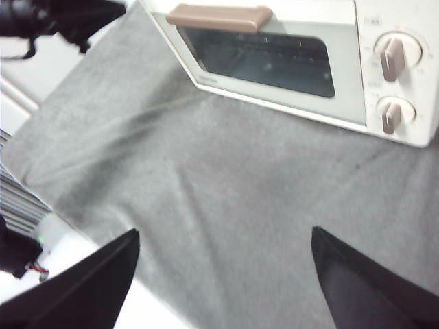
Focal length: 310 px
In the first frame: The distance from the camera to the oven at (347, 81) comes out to 12.6 inches.
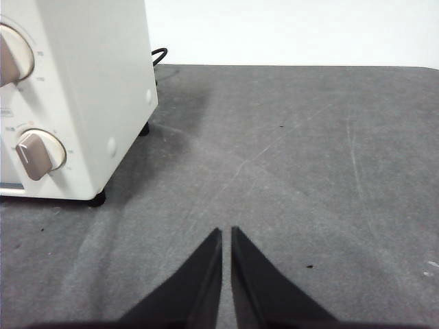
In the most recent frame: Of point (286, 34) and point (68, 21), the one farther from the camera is point (286, 34).
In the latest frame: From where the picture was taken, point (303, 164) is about 14.5 inches away.
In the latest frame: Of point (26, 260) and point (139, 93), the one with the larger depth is point (139, 93).
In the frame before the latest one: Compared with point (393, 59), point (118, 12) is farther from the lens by 7.6 inches.
